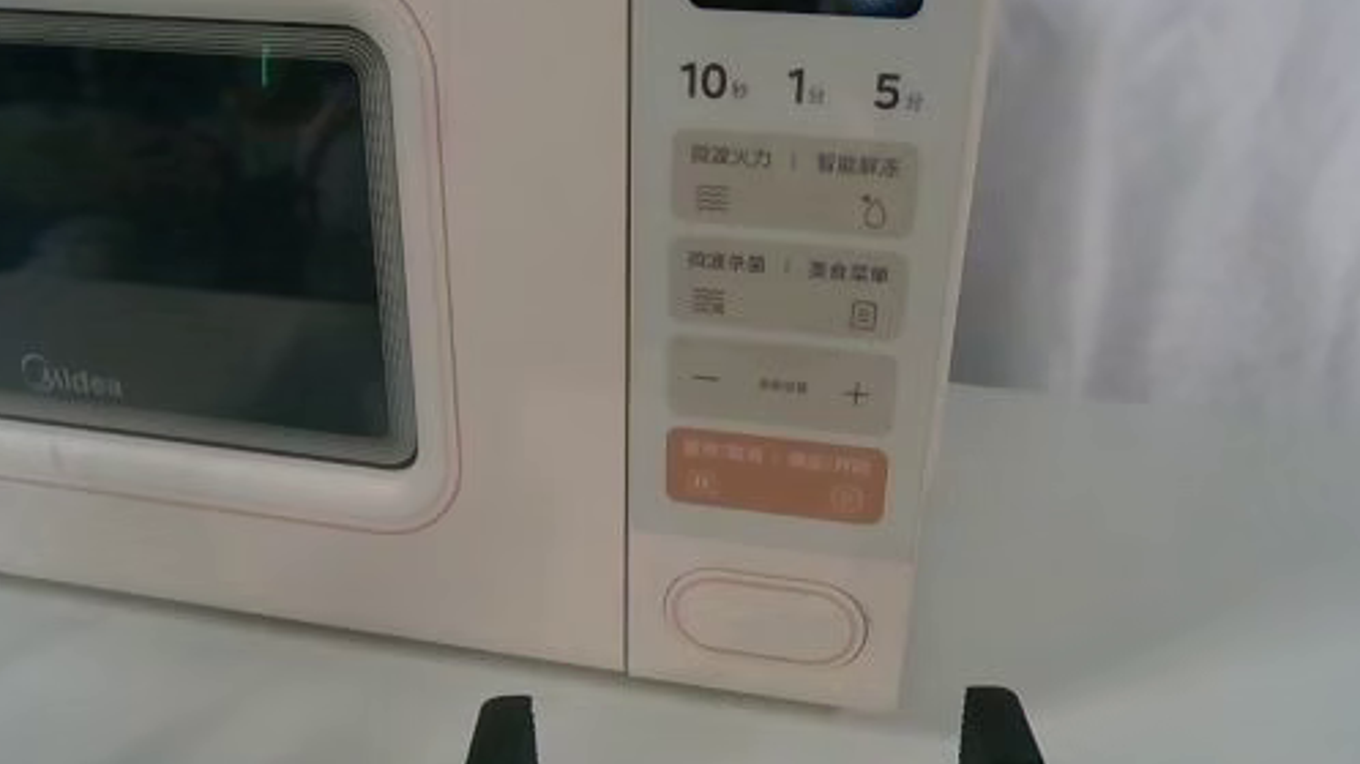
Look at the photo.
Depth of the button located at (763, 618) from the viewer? 0.305 m.
